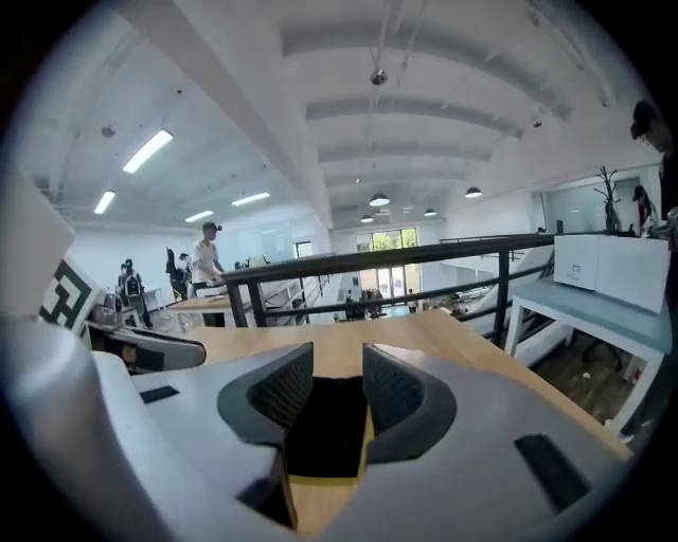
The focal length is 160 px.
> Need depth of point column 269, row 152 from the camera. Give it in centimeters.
Looks like 140.1 cm.
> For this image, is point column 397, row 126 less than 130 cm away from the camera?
No.
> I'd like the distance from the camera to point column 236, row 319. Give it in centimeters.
Point column 236, row 319 sits about 76.6 cm away.
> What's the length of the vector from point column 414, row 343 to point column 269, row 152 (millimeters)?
Just about 1970 mm.
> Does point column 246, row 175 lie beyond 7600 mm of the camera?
No.
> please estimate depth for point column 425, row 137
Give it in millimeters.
The depth is 3072 mm.
